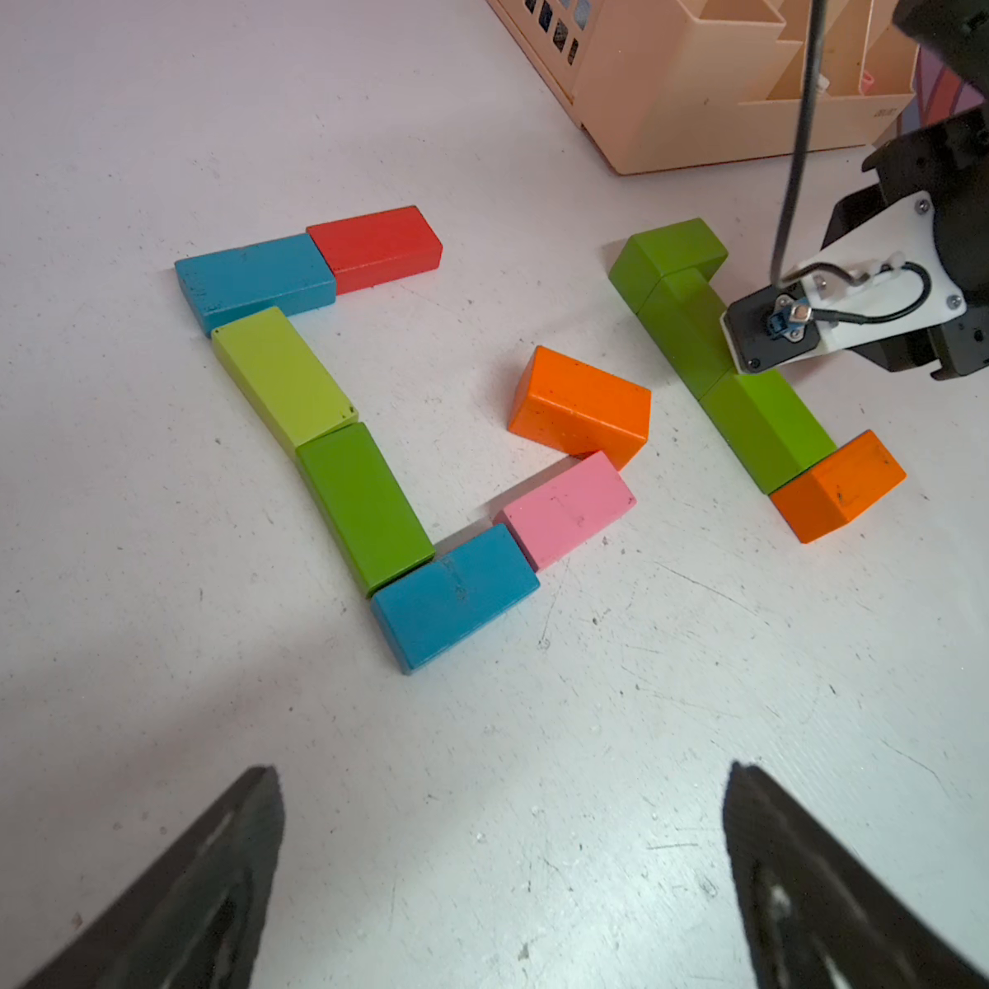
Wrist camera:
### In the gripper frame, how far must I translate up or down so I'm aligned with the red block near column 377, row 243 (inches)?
up by 2.6

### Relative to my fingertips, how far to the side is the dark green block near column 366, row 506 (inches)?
left by 2.0

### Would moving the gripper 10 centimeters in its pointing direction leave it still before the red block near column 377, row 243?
Yes

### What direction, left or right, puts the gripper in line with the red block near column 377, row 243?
left

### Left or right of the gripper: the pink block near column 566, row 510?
right

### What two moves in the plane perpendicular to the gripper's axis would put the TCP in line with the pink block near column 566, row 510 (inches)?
right by 1.1, then down by 1.1

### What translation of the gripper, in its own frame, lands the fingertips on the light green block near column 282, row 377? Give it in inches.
left by 3.5, then up by 0.9, then forward by 6.2

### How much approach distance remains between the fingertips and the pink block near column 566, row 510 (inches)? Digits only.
5.7

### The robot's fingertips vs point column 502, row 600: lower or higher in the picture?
Lower

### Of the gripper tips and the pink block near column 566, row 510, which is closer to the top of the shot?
The pink block near column 566, row 510

